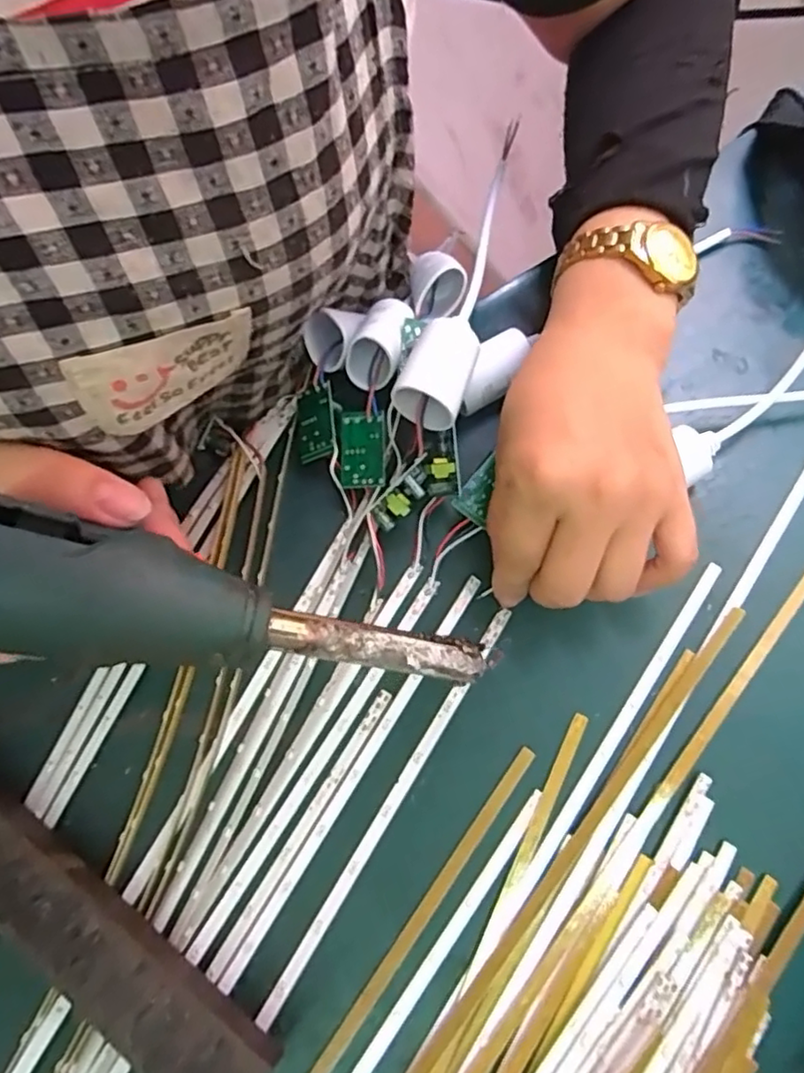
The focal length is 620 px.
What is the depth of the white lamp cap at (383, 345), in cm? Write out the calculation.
Edge pixels: (401, 300), (358, 388)
True span: about 4.8 cm
Apparent span = sqrt((401 - 358)^2 + (388 - 300)^2) = 98 px
Distance from the camera = focal length * true span / apparent span = 620 * 4.8 / 98 = 30.4 cm
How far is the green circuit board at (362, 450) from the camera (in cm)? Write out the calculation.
Edge pixels: (362, 411), (362, 488)
True span: about 3.7 cm
Apparent span = 488 - 411 = 77 px
Distance from the camera = focal length * true span / apparent span = 620 * 3.7 / 77 = 29.8 cm
